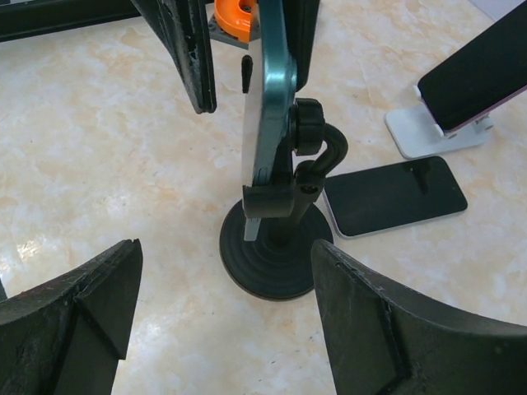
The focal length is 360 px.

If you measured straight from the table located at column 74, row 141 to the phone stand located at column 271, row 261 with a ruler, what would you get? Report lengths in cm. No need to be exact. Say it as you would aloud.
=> Twenty-six centimetres
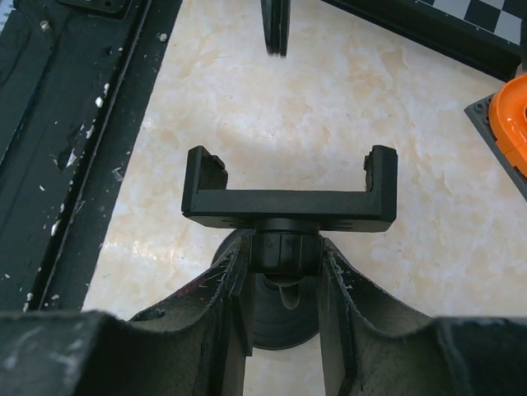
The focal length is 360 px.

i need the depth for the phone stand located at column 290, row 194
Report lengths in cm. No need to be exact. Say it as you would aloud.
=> Eleven centimetres
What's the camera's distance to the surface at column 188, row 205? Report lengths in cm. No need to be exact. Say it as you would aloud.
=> Twelve centimetres
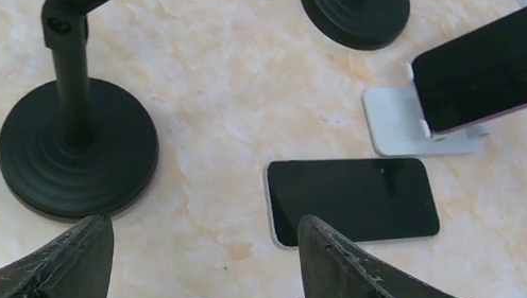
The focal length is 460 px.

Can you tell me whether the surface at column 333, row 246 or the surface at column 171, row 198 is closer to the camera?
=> The surface at column 333, row 246
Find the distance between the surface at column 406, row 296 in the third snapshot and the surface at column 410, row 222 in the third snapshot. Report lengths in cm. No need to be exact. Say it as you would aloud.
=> Thirty-two centimetres
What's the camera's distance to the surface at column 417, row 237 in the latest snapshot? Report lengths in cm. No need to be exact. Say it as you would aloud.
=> Thirty-nine centimetres
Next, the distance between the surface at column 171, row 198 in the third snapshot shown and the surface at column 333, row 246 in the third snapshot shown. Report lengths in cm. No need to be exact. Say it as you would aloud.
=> Twenty-four centimetres
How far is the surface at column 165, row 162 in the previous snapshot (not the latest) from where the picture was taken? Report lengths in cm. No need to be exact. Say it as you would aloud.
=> Thirty-five centimetres
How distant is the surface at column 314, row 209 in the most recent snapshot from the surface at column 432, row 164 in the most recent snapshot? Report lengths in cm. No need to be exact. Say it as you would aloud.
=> Thirteen centimetres
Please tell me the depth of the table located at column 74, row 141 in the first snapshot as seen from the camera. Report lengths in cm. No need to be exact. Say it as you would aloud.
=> Thirty-eight centimetres
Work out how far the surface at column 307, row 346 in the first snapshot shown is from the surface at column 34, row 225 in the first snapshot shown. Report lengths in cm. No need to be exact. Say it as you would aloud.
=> Twenty-nine centimetres
